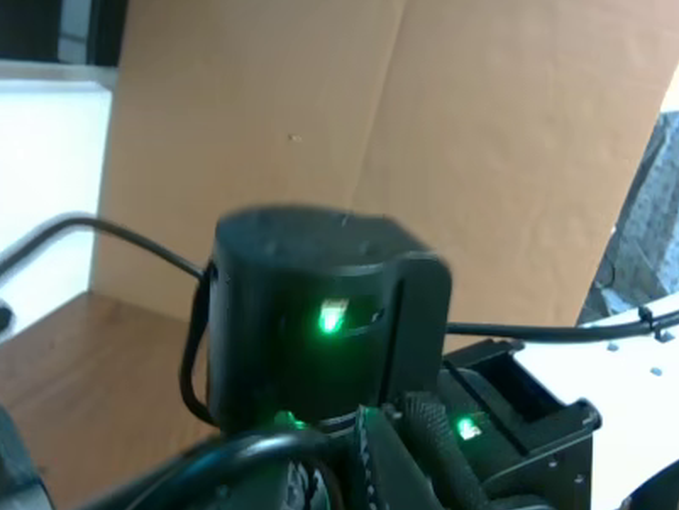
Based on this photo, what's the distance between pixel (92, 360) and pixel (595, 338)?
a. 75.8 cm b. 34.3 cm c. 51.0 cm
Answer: a
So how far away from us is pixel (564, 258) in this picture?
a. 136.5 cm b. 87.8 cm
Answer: b
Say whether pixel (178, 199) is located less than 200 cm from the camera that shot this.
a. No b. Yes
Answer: b
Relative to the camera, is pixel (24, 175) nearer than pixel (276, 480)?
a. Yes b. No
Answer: b
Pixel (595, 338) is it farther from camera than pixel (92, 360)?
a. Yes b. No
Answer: b
